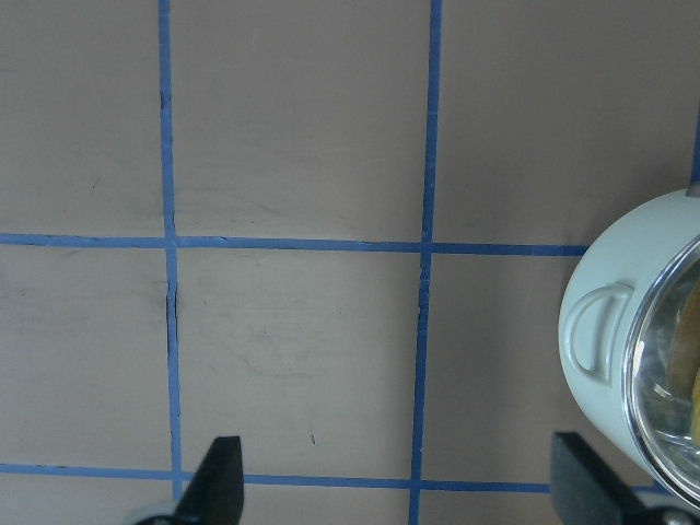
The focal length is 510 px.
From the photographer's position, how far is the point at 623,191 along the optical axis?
458 millimetres

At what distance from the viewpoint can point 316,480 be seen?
505 mm

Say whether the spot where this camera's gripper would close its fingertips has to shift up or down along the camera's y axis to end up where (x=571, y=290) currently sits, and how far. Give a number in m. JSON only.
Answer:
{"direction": "up", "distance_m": 0.034}

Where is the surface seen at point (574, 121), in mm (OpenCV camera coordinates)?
(196, -124, 450)

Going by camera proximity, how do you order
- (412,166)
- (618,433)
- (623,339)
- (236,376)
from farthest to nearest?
1. (236,376)
2. (412,166)
3. (618,433)
4. (623,339)

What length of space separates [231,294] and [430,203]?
0.205m

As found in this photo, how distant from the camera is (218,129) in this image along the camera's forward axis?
459 mm

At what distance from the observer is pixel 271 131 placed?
0.458 m

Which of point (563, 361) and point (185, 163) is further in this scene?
point (185, 163)

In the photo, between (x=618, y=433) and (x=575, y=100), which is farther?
(x=575, y=100)

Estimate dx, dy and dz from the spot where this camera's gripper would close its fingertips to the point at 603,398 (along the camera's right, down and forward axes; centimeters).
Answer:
(16.8, 4.1, 20.6)

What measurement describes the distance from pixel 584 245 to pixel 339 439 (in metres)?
0.297

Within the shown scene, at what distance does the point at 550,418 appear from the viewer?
19.27 inches

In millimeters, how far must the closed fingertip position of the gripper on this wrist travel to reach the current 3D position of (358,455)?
365

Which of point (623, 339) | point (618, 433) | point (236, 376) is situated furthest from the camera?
point (236, 376)

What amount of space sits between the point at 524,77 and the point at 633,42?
98 mm

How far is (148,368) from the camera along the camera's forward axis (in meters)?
0.493

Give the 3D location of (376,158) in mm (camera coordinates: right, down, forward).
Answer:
(20, -94, 459)

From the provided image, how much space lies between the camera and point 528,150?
1.492 ft

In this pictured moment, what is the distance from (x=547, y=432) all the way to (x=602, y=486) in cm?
41.4

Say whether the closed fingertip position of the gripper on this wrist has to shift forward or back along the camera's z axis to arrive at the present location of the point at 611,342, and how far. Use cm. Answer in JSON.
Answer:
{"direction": "forward", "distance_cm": 19.1}

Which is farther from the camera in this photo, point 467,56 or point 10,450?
point 10,450

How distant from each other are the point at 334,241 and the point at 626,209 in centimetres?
26.8

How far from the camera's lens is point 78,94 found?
45.8cm

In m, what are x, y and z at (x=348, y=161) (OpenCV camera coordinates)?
(-0.006, -0.091, 0.460)

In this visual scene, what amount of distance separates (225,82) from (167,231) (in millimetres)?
146

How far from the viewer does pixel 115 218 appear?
0.473 metres
